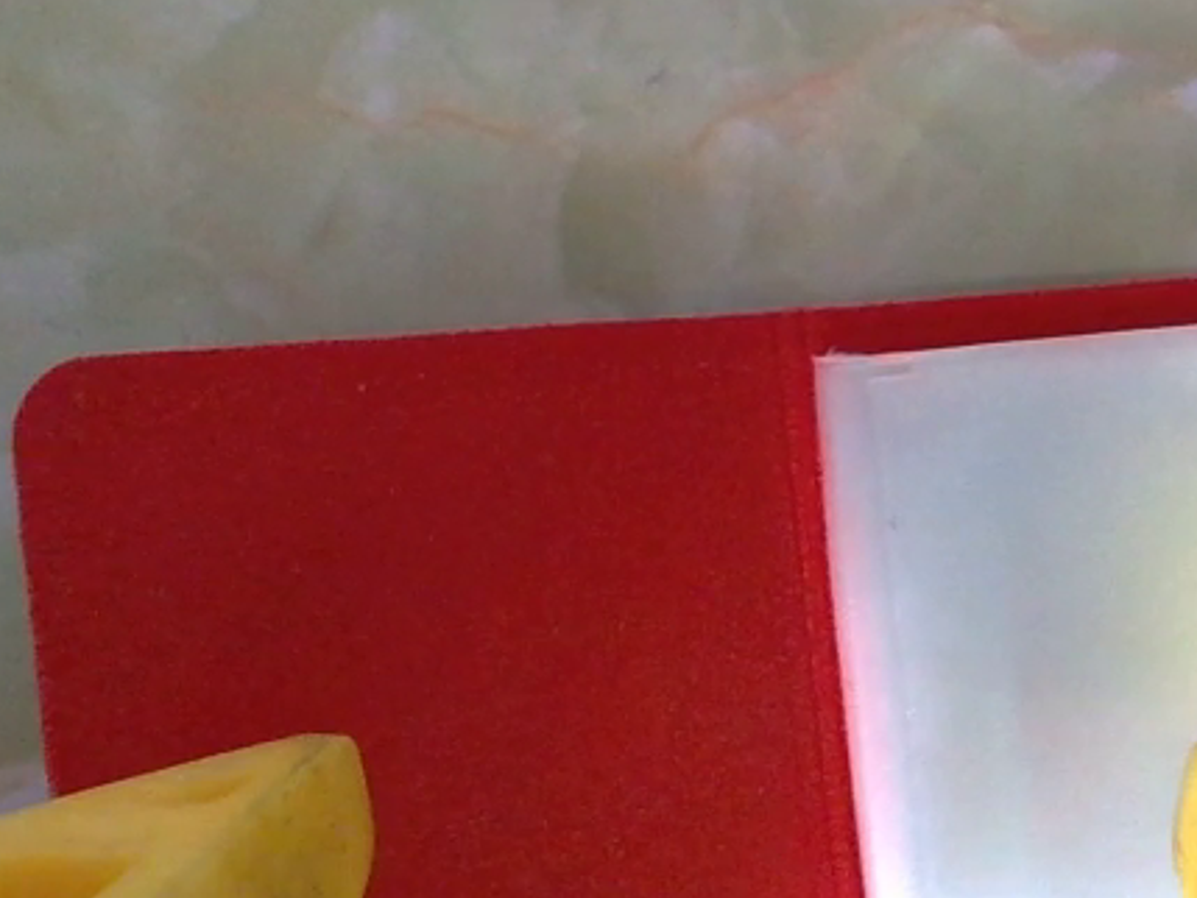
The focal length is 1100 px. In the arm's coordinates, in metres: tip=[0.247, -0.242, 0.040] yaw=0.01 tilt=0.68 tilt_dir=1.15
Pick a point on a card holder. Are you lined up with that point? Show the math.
Card holder: pixel (428, 640)
Going straight down, the gripper lands at: (701, 679)
Error right in the picture ≈ -0.029 m
Error up in the picture ≈ 0.005 m
Picture right, in the arm's axes = (cos(yaw), sin(yaw)) = (cos(0.01), sin(0.01)) = (1.000, 0.010)
Picture up, in the arm's axes = (-sin(yaw), cos(yaw)) = (-0.010, 1.000)
Move = error right · picture right + error up · picture up = -0.029 · (1.000, 0.010) + 0.005 · (-0.010, 1.000) = (-0.029, 0.005) m
Goal = tip + move = (0.247, -0.242) + (-0.029, 0.005) = (0.218, -0.237) m
Distance to move = √((-0.029)² + 0.005²) = 0.029 m
Lined up (within 0.02 m)? 0.029 ≥ 0.02, so no
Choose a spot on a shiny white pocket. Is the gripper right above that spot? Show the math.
Shiny white pocket: pixel (1067, 640)
Going straight down, the gripper lands at: (701, 679)
Error right in the picture ≈ 0.047 m
Error up in the picture ≈ 0.003 m
Picture right, in the arm's axes = (cos(yaw), sin(yaw)) = (cos(0.01), sin(0.01)) = (1.000, 0.010)
Picture up, in the arm's axes = (-sin(yaw), cos(yaw)) = (-0.010, 1.000)
Move = error right · picture right + error up · picture up = 0.047 · (1.000, 0.010) + 0.003 · (-0.010, 1.000) = (0.047, 0.003) m
Goal = tip + move = (0.247, -0.242) + (0.047, 0.003) = (0.294, -0.239) m
Distance to move = √(0.047² + 0.003²) = 0.047 m
Lined up (within 0.02 m)? 0.047 ≥ 0.02, so no
